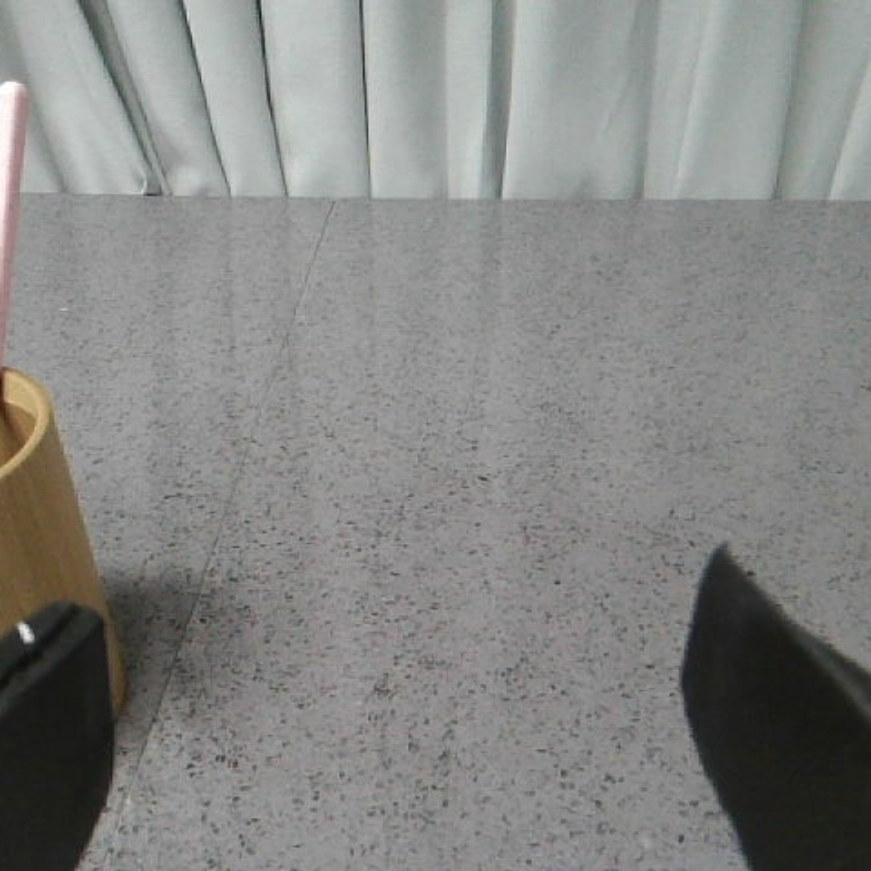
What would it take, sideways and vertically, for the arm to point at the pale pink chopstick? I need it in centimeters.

11.2cm left; 6.6cm up.

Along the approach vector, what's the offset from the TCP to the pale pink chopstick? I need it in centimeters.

Approx. 18.7cm.

